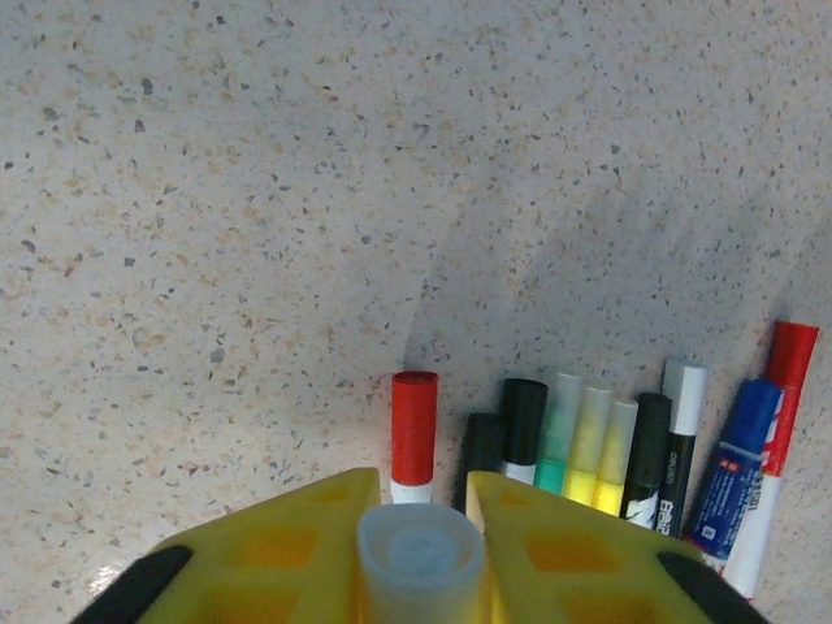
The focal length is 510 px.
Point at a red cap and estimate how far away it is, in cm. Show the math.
Location: (414, 427)
Opposite edges: (412, 485), (415, 371)
Size in the image = √((415 - 412)² + (485 - 371)²) = 114 px
Physical size ≈ 4.1 cm
Distance from the camera = focal length · physical size / size in the image = 510 · 4.1 / 114 = 18.3 cm
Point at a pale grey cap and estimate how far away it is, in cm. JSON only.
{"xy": [420, 558], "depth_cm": 6.4}
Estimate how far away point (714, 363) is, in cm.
24.0
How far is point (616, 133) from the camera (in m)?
0.204
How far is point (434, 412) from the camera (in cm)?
18.1
